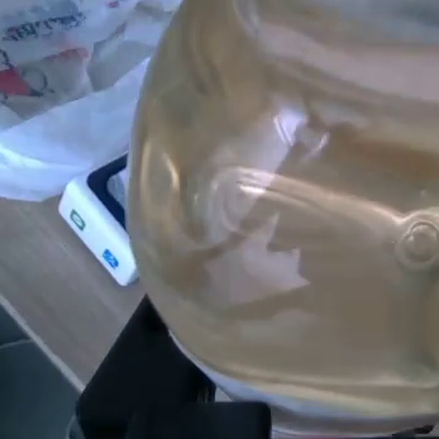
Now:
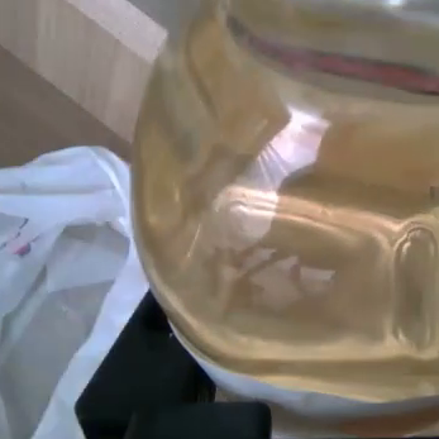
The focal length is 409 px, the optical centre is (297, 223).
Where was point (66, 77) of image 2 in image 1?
out of view
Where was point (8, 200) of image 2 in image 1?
out of view
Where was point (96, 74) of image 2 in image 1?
out of view
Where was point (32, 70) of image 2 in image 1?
out of view
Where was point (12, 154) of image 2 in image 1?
out of view
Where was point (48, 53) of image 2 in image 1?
out of view
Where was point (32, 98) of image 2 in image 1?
out of view
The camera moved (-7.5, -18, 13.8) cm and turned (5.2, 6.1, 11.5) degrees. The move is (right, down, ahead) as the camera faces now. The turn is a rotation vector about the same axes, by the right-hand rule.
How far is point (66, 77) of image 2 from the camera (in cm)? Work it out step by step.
Same point in image 1: out of view, so can't triangulate
Estimated depth ≈ 47.4 cm
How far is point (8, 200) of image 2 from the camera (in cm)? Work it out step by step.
Same point in image 1: out of view, so can't triangulate
Estimated depth ≈ 30.6 cm
